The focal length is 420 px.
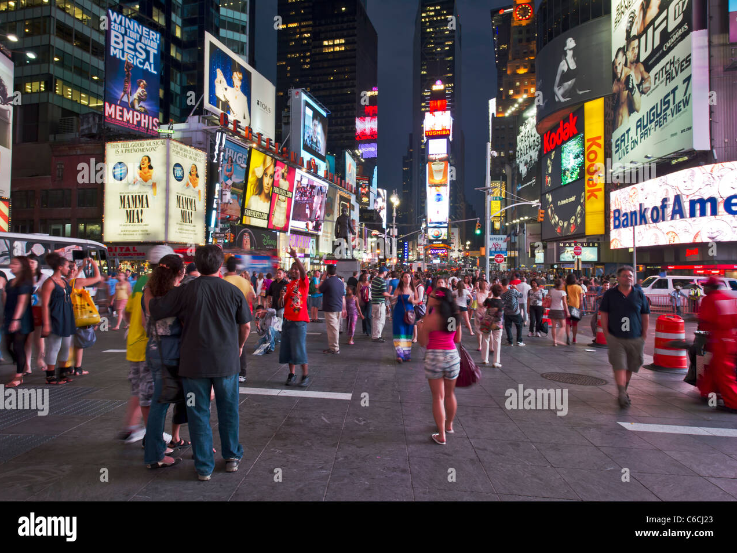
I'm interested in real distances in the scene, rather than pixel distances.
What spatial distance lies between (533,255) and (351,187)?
3091 centimetres

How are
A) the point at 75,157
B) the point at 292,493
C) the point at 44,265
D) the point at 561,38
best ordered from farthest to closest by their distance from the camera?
the point at 561,38
the point at 75,157
the point at 44,265
the point at 292,493

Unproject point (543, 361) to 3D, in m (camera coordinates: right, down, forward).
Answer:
(4.00, 1.95, 9.68)

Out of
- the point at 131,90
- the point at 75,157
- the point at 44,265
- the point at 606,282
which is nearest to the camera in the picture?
the point at 44,265

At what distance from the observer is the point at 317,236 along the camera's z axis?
55.3 metres

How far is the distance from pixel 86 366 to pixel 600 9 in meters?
57.5

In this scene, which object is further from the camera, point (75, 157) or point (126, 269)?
point (75, 157)

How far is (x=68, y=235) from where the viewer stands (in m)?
33.0

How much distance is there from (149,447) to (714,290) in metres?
7.54

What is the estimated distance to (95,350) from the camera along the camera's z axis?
9806mm

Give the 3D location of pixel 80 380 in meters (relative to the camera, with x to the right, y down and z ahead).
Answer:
(-4.85, 1.75, 7.04)

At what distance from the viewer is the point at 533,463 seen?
14.0ft

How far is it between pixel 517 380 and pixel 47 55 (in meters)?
50.8

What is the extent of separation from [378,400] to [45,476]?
4.06 metres

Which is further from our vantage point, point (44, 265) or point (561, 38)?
point (561, 38)

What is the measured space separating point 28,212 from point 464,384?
4082cm

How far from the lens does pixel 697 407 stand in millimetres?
6343

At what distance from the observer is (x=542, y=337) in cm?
1373

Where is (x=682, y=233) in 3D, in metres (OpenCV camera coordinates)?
(21.04, -2.85, 28.40)

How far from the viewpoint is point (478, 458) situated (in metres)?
4.37

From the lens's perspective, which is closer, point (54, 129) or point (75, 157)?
point (75, 157)

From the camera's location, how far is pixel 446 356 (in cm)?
478

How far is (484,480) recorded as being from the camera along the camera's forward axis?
3859 millimetres
